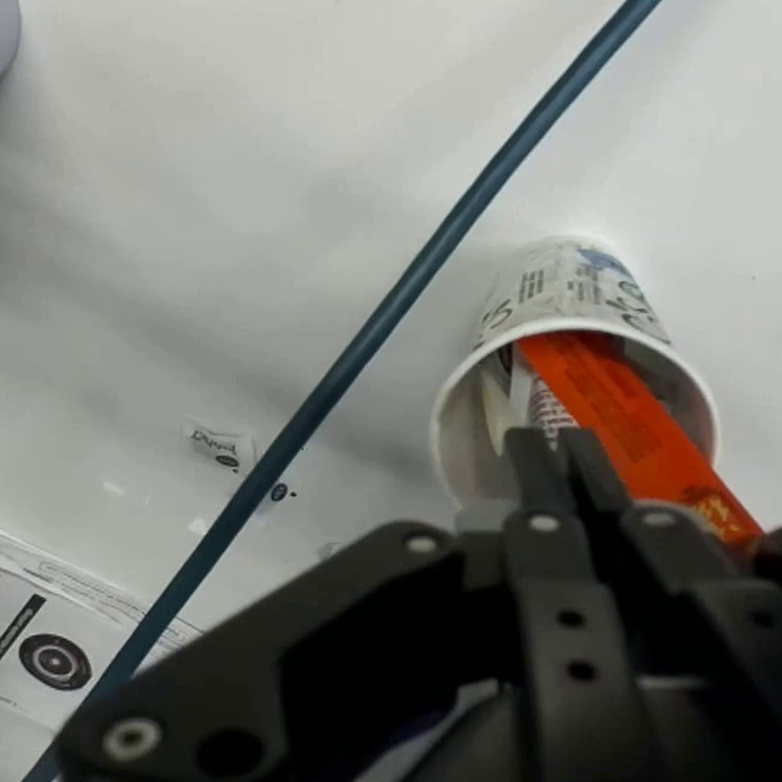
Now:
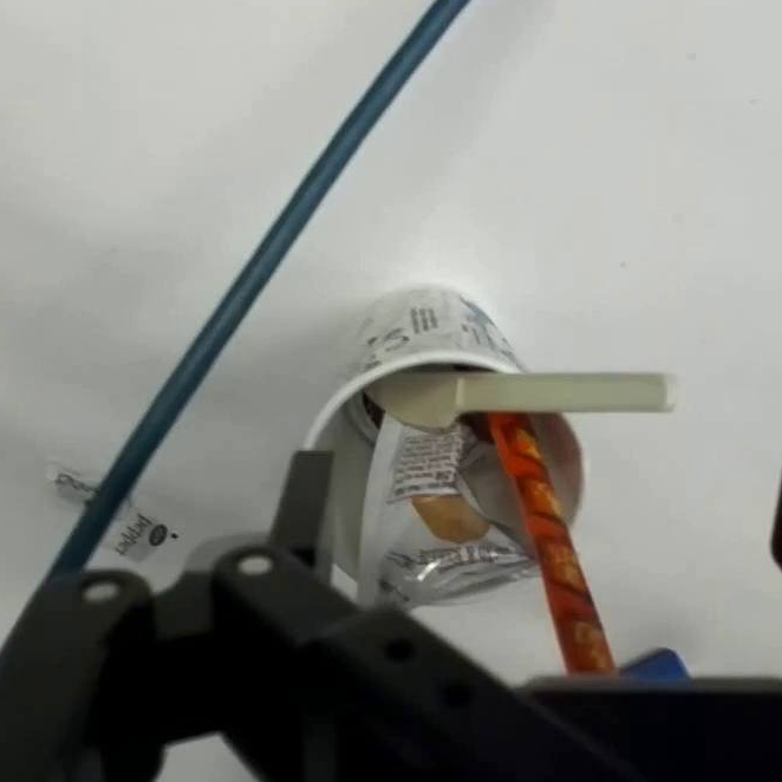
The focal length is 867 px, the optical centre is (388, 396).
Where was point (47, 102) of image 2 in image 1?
[207, 98]
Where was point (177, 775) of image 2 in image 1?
hidden
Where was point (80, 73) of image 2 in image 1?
[239, 73]
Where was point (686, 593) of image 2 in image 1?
out of view
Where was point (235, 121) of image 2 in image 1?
[379, 123]
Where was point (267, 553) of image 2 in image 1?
on the gripper
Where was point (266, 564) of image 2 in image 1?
on the gripper
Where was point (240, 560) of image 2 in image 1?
on the gripper
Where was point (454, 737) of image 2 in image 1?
on the gripper
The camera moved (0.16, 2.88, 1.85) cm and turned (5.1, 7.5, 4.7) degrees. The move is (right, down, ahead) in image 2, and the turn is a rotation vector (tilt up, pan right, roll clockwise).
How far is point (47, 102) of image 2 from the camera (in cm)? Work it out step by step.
Match in image 1: (207, 98)
Lens distortion: small
Corrected for the turn = (207, 98) rotated by (-5.1, -7.5, -4.7) degrees = (70, 193)
Shift in y = 193 - 102 = 91 px
Pixels from centre = 193 - 396 = -203 px
Depth = (focal length * move down - pixels from centre * move ahead) / shift = (867 * 2.88 - (-203) * 1.85) / 91 = (2496.96 - (-375.55)) / 91 = 2872.51 / 91 = 31.6 cm
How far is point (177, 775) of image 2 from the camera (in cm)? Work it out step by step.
Match in image 1: hidden, so can't triangulate
Estimated depth ≈ 46.8 cm
